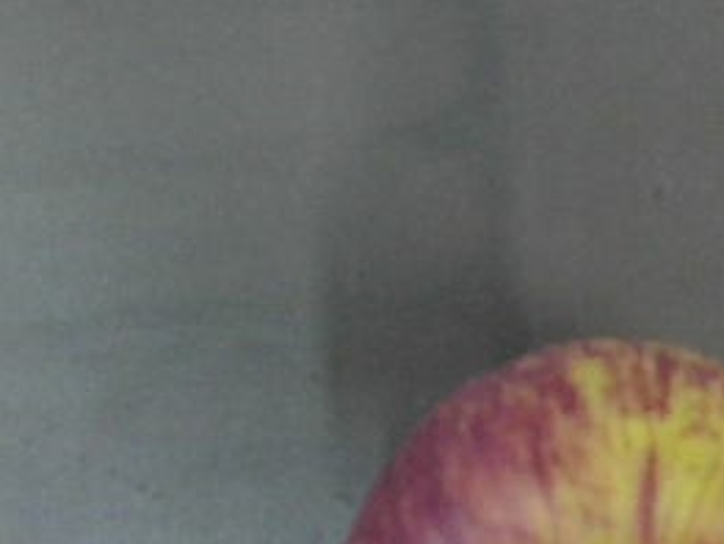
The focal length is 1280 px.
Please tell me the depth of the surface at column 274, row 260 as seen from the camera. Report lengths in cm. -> 17.0 cm
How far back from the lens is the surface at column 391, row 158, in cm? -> 16.6 cm
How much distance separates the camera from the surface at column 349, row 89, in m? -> 0.166 m
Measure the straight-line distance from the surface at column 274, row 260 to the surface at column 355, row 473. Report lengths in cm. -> 3.0 cm
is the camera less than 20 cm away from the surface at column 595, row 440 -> Yes
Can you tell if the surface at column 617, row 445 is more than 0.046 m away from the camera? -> Yes
